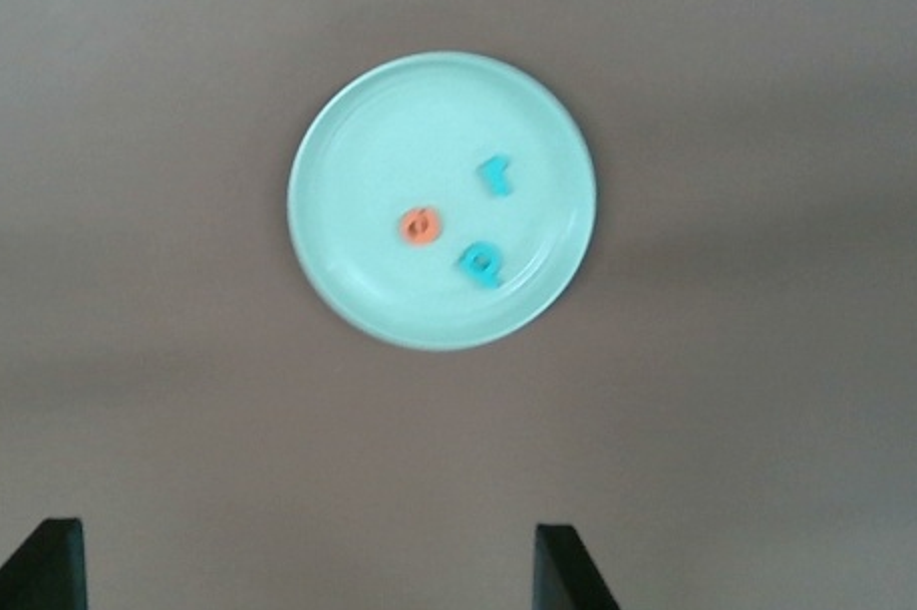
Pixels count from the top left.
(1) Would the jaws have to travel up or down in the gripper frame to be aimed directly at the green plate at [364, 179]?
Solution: The gripper should go up.
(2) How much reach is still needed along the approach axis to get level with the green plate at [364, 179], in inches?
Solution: That'd be 14.8 in.
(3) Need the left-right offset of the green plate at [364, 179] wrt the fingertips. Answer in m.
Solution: My estimate is 0.012 m right.
